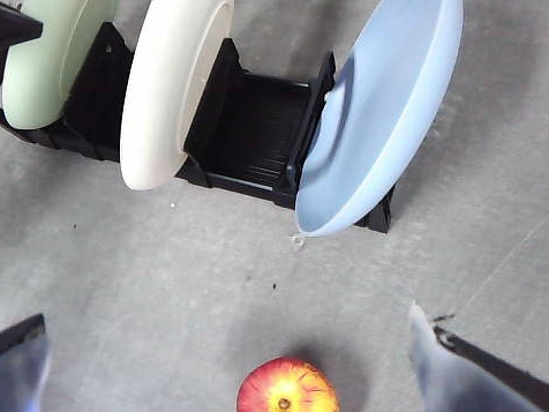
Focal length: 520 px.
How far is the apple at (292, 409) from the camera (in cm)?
35.9
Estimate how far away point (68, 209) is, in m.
0.53
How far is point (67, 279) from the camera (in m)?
0.51
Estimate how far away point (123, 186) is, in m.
0.52
